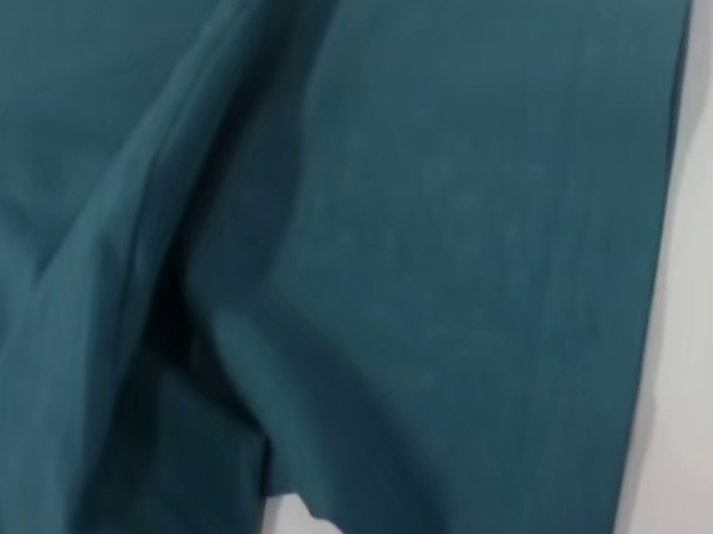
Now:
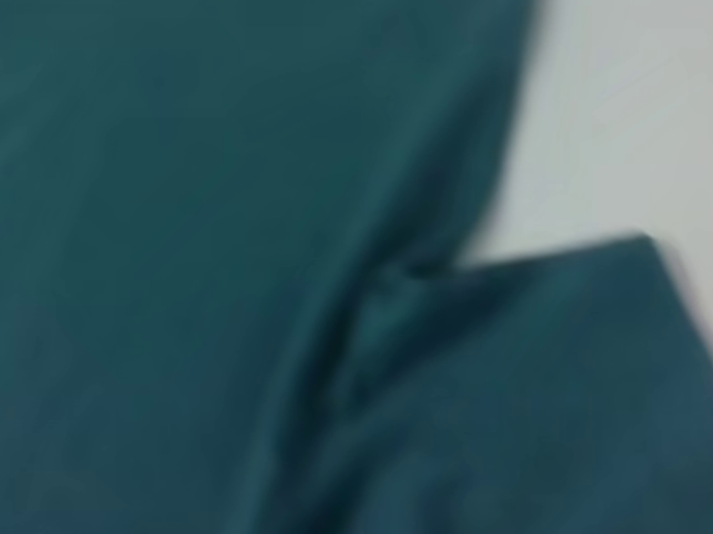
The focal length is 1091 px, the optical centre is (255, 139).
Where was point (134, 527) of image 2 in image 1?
[160, 40]
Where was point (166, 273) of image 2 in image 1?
out of view
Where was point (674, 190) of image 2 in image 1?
out of view
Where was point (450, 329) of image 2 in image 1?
out of view
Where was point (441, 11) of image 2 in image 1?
out of view
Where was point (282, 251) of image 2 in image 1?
out of view
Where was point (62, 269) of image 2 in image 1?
out of view
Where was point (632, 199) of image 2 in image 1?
out of view
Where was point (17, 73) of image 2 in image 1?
out of view
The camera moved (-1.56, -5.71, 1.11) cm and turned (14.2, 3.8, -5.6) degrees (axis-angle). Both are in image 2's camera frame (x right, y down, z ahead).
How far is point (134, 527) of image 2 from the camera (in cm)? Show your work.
In image 1: (160, 40)
Lens distortion: small
Without the rotation = (160, 40) rotated by (-14.2, -3.8, 5.6) degrees = (82, 299)
Disparity in y = 299 - 527 = -228 px
Pixels from centre = 299 - 139 = 160 px
Depth = (focal length × move down - pixels from centre × move ahead) / disparity = (1091 × (-5.71) - 160 × 1.11) / (-228) = (-6229.61 - 177.6) / (-228) = -6407.21 / (-228) = 28.1 cm
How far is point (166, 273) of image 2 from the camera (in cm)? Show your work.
In image 1: out of view, so can't triangulate
Estimated depth ≈ 33.5 cm
